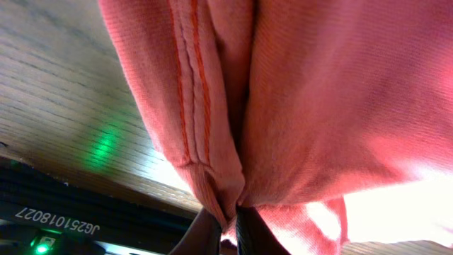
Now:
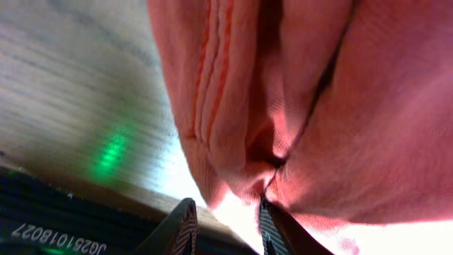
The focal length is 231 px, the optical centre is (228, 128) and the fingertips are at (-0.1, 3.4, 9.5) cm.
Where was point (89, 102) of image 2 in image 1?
[82, 97]
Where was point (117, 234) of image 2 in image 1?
[109, 218]
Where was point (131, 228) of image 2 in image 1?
[122, 212]
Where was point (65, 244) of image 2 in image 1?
[63, 224]
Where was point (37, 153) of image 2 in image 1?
[36, 144]
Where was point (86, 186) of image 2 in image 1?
[81, 174]
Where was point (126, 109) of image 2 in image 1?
[113, 103]
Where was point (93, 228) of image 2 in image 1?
[87, 212]
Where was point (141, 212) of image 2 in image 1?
[130, 198]
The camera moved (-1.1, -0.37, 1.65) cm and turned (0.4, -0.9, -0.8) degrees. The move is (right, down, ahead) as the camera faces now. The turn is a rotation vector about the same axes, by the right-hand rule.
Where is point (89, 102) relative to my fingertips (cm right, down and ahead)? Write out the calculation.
Match in image 1: (82, 97)
Lens distortion: small
Without the rotation = (82, 97) rotated by (-0.4, 0.9, 0.8) degrees = (88, 97)
Parallax in y = 97 - 102 = -5 px, too small to triangulate
Depth by eye ≈ 7.6 cm
Right of the camera = (x - centre x) * depth / focal length = (89 - 228) * 7.6 / 231 = -4.6 cm
Down from the camera = (y - centre y) * depth / focal length = (102 - 128) * 7.6 / 231 = -0.9 cm
From the fingertips = (right, down, depth) - fingertips = (-4.6, -0.9, 7.6) - (-0.1, 3.4, 9.5) = (-4.5, -4.3, -1.9) cm
Between the fingers? no
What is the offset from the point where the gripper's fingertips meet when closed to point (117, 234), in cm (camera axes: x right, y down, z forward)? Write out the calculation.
Match in image 1: (109, 218)
Lens distortion: small
Without the rotation = (109, 218) rotated by (-0.4, 0.9, 0.8) degrees = (112, 217)
Parallax in y = 217 - 234 = -17 px
Pixels from centre = 217 - 128 = 89 px
Depth = (focal length * move down - pixels from centre * move ahead) / parallax = (231 * (-0.37) - 89 * 1.65) / (-17) = (-85.47 - 146.85) / (-17) = -232.32 / (-17) = 13.7 cm
Right of the camera ≈ -6.6 cm
Down from the camera ≈ 6.4 cm
From the fingertips = (right, down, depth) - fingertips = (-6.6, 6.4, 13.7) - (-0.1, 3.4, 9.5) = (-6.5, 3.0, 4.2) cm
Between the fingers? no
